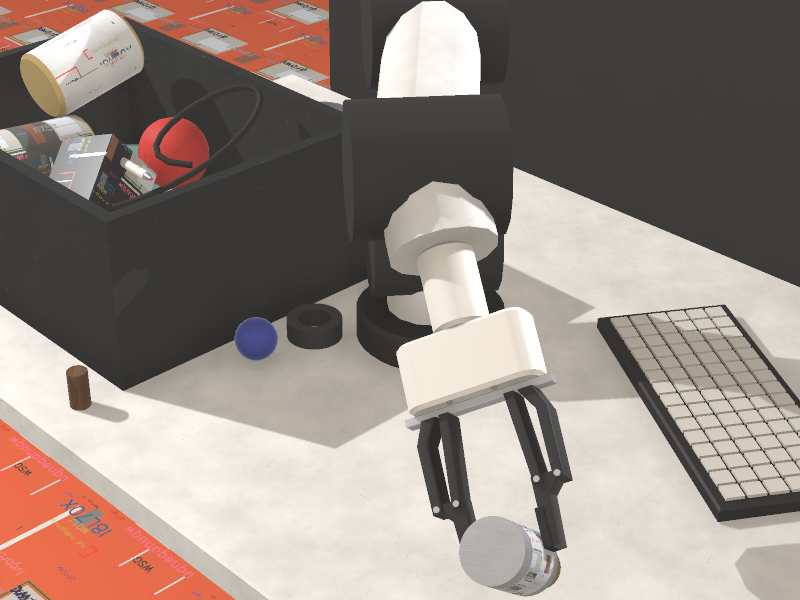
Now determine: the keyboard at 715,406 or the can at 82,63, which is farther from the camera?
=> The can.
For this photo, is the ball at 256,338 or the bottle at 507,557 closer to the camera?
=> The bottle.
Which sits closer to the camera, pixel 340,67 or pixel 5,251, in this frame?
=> Pixel 5,251.
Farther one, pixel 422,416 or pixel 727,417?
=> Pixel 727,417.
